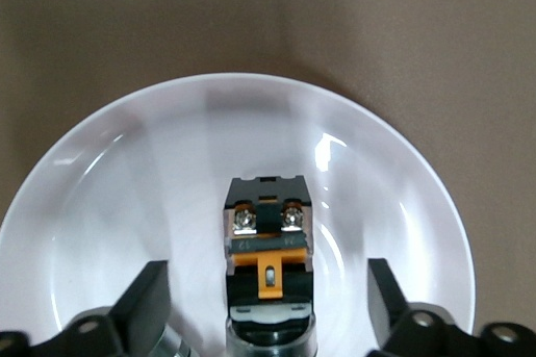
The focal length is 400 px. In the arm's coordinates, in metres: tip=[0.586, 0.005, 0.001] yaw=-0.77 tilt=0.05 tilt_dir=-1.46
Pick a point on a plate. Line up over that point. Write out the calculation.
Plate: at (128, 192)
Spot straight below the gripper: (267, 272)
Error right in the image ≈ -0.052 m
Error up in the image ≈ 0.036 m
Image right, in the arm's axes = (cos(yaw), sin(yaw)) = (cos(-0.77), sin(-0.77)) = (0.718, -0.696)
Image up, in the arm's axes = (-sin(yaw), cos(yaw)) = (0.696, 0.718)
Move = error right × image right + error up × image up = -0.052 × (0.718, -0.696) + 0.036 × (0.696, 0.718) = (-0.012, 0.062) m
New position = tip + move = (0.586, 0.005) + (-0.012, 0.062) = (0.574, 0.067) m
Length of the move = √((-0.012)² + 0.062²) = 0.063 m
Lined up before moving (within 0.02 m)? 0.063 ≥ 0.02, so no
